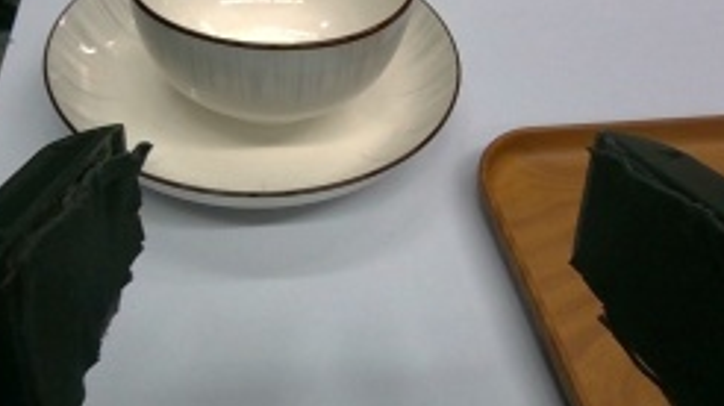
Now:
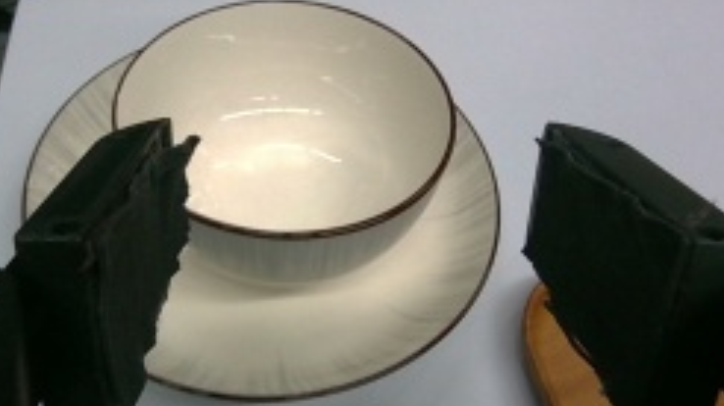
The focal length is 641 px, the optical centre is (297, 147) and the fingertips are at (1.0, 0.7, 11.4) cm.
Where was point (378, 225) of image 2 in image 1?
[344, 43]
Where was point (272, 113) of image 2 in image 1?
[264, 2]
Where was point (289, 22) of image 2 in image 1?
out of view
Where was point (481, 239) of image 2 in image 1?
[440, 99]
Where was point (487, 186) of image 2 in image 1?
[449, 63]
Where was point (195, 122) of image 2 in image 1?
[195, 6]
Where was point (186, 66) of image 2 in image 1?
out of view
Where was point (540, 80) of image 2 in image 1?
[508, 3]
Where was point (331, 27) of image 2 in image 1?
out of view
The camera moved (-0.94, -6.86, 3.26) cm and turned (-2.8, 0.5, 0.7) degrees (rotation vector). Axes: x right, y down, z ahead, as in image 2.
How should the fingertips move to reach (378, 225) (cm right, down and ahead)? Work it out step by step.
In image 1: (344, 43)
Lens distortion: small
With the camera's turn undone = (344, 43) rotated by (2.8, -0.5, -0.7) degrees = (337, 10)
Shift in y = 10 − 225 = -215 px
Pixels from centre = 10 − 147 = -137 px
Depth = (focal length × move down − pixels from centre × move ahead) / shift = (641 × (-6.86) − (-137) × 3.26) / (-215) = (-4397.26 − (-446.62)) / (-215) = -3950.64 / (-215) = 18.4 cm
Right of the camera = (x − centre x) × depth / focal length = (378 − 297) × 18.4 / 641 = 2.3 cm
Down from the camera = (y − centre y) × depth / focal length = (225 − 147) × 18.4 / 641 = 2.2 cm
From the fingertips = (right, down, depth) − fingertips = (2.3, 2.2, 18.4) − (1.0, 0.7, 11.4) = (1.3, 1.5, 7.0) cm
Between the fingers? no
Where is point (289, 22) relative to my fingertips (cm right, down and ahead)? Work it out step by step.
In image 1: out of view, so can't triangulate
Estimated depth ≈ 25.6 cm
Right of the camera = (x − centre x) × depth / focal length = (289 − 297) × 25.6 / 641 = -0.3 cm
Down from the camera = (y − centre y) × depth / focal length = (22 − 147) × 25.6 / 641 = -5.0 cm
From the fingertips = (right, down, depth) − fingertips = (-0.3, -5.0, 25.6) − (1.0, 0.7, 11.4) = (-1.3, -5.7, 14.2) cm
Between the fingers? no
